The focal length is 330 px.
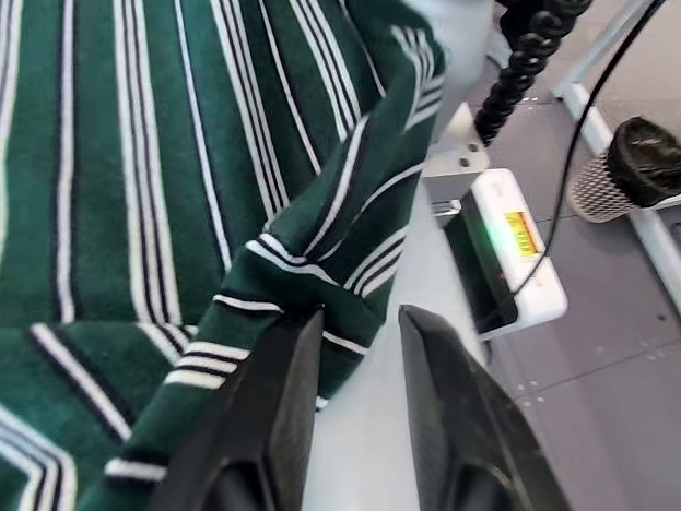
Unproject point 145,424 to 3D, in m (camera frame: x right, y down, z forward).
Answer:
(-0.041, 0.036, 0.069)

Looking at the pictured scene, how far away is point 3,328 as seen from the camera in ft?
0.293

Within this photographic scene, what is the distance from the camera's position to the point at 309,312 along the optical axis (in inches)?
3.25

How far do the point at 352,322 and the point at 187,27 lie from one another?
0.437ft

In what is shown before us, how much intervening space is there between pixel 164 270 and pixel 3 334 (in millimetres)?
42

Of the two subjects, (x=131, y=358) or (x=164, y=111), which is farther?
(x=164, y=111)

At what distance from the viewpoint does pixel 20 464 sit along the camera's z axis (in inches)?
3.18

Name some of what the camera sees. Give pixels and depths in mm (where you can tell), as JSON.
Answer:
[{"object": "T-shirt", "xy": [323, 246], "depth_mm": 96}, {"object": "lit display", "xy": [523, 233]}]

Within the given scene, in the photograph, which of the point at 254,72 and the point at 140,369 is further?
the point at 254,72

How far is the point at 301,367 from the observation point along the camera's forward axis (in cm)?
7.0

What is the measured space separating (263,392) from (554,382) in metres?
0.847

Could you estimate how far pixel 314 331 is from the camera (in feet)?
0.268

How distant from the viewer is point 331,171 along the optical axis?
0.321ft

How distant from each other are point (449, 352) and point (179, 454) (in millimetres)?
53

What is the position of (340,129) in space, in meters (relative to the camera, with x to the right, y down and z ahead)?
(0.000, -0.046, 0.125)

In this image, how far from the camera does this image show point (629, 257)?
2.823 ft

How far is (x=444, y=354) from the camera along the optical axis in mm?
68

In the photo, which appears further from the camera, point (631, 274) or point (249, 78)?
point (631, 274)
